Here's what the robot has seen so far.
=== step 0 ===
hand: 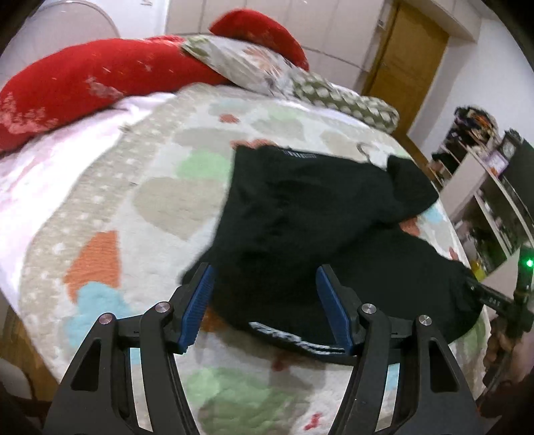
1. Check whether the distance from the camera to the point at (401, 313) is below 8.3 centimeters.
No
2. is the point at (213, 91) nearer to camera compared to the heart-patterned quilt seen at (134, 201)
No
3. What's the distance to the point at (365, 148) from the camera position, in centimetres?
Roughly 47 centimeters
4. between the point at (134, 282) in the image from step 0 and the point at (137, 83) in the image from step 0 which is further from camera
The point at (137, 83) in the image from step 0
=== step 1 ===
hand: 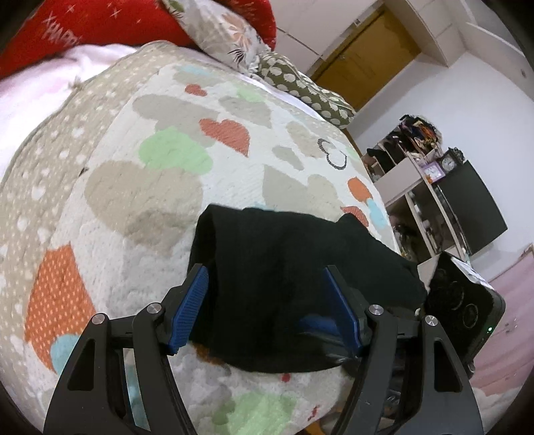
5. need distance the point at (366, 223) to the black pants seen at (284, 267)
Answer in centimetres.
Roughly 32 centimeters
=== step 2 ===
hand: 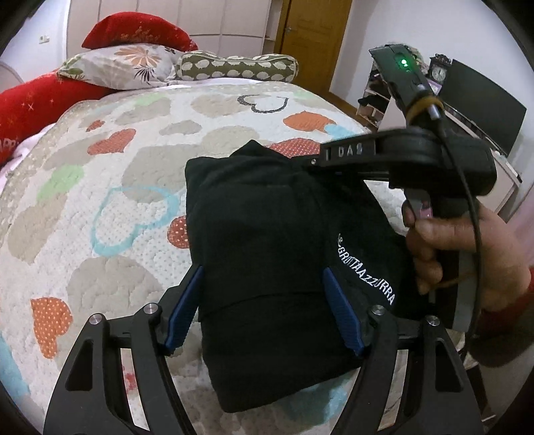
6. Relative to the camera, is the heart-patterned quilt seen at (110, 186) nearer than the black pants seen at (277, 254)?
No
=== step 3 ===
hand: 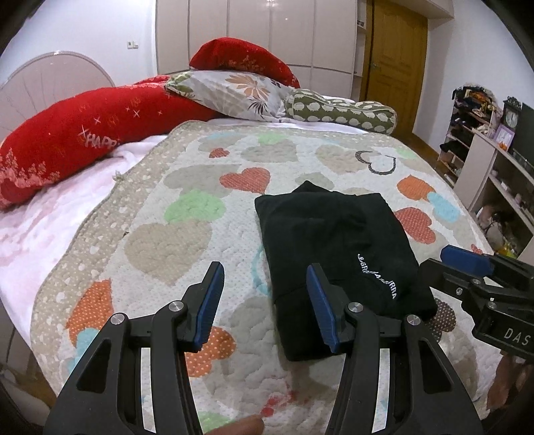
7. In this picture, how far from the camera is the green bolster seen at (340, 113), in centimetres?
Roughly 61 centimeters
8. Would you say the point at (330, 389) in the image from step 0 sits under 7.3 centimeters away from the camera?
No
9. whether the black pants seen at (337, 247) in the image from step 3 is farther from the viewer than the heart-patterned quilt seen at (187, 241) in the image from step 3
No
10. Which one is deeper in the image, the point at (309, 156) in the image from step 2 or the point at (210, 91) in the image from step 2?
The point at (210, 91) in the image from step 2
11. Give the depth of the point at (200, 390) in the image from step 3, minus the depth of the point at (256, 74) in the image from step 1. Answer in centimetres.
-44 centimeters
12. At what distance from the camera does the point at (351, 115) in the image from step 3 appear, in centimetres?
Roughly 61 centimeters
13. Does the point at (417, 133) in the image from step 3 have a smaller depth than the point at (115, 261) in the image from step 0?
No
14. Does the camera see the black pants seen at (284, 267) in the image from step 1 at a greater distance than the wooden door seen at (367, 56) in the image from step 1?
No
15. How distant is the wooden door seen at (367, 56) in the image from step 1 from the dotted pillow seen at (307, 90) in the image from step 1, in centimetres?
Roughly 258 centimeters
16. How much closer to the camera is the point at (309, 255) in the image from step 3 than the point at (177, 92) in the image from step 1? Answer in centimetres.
11 centimeters
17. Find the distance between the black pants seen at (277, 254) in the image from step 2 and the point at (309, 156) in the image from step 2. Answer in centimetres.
Roughly 10 centimeters
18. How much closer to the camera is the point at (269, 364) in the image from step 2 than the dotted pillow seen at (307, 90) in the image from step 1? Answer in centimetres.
53 centimeters
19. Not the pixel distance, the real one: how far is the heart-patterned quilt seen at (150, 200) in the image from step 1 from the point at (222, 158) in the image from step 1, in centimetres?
Roughly 13 centimeters
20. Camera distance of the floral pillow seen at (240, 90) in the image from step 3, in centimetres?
Roughly 59 centimeters
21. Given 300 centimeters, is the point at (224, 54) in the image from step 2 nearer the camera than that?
Yes
